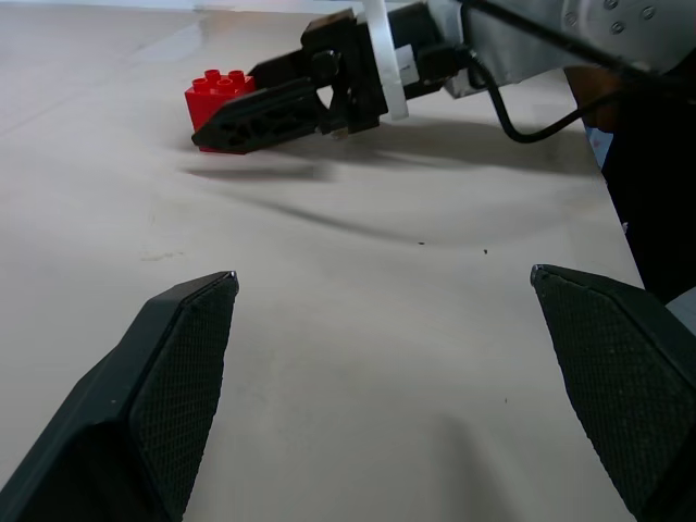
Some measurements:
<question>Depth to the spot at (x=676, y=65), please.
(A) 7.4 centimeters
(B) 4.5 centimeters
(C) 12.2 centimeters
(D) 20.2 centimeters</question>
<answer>D</answer>
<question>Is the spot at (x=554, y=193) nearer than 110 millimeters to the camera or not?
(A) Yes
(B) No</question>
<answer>B</answer>
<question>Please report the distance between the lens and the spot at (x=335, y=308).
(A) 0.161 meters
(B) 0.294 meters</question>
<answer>A</answer>
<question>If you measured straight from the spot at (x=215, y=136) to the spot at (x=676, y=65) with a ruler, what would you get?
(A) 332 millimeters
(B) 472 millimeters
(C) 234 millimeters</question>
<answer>C</answer>
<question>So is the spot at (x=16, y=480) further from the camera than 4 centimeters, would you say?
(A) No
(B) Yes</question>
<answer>B</answer>
